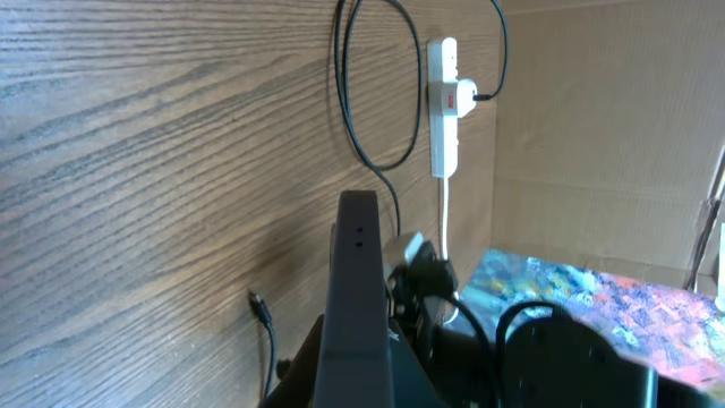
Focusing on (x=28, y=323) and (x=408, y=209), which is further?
(x=408, y=209)

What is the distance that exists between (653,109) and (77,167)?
0.91 m

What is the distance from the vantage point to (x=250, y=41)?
26.9 centimetres

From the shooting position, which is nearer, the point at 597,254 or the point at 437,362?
the point at 437,362

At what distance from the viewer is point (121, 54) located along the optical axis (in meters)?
0.20

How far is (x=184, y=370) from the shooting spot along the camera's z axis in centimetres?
26.2

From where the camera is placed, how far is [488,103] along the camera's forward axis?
0.82 metres

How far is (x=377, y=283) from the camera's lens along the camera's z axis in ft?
0.30

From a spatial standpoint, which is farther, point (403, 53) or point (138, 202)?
point (403, 53)

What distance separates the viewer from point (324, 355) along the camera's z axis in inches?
2.76

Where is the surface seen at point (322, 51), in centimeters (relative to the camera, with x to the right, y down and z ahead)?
(-3.8, -14.0, 33.6)

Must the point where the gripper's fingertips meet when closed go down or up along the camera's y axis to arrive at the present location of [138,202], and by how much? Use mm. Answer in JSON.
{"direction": "up", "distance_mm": 35}

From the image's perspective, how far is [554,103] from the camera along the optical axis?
2.660ft

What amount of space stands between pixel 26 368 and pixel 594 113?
0.93m

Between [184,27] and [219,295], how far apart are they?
0.19 meters

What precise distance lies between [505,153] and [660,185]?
319 millimetres

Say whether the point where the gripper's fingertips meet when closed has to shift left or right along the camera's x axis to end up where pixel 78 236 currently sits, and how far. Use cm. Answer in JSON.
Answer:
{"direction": "left", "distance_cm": 15.2}

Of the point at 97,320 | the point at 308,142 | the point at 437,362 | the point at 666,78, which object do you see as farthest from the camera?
the point at 666,78

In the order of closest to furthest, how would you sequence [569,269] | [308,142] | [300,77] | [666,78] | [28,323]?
[28,323]
[300,77]
[308,142]
[666,78]
[569,269]

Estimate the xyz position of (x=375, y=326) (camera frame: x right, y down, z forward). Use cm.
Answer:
(0.3, 2.7, 8.0)

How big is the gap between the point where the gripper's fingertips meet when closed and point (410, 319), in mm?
174

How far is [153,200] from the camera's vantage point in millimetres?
226

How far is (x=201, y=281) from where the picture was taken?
0.26m

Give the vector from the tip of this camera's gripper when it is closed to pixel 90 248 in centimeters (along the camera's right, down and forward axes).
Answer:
(-15.0, -0.9, 10.6)

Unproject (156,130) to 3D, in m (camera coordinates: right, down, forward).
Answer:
(-0.126, -0.045, 0.222)

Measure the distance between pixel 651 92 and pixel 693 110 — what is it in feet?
0.25

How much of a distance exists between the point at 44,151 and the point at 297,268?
0.704ft
